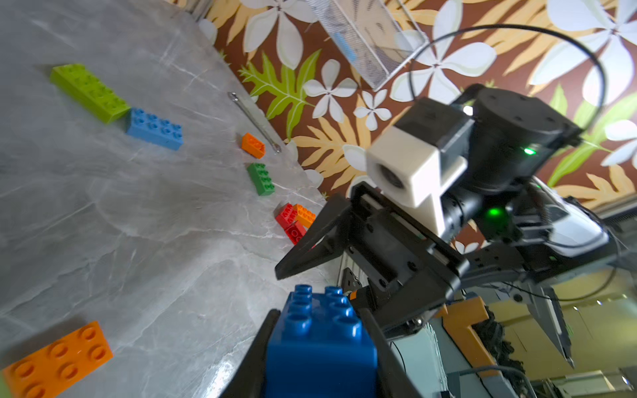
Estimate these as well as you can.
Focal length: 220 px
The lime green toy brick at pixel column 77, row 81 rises 2.4 centimeters from the table.
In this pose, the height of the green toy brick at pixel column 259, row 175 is 2.3 centimeters.
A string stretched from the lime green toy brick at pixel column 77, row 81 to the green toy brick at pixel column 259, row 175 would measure 26.6 centimeters.
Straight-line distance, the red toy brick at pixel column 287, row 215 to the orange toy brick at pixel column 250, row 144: 16.2 centimeters.
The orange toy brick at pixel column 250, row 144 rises 2.3 centimeters from the table.
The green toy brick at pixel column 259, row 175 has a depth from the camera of 45.1 centimeters.
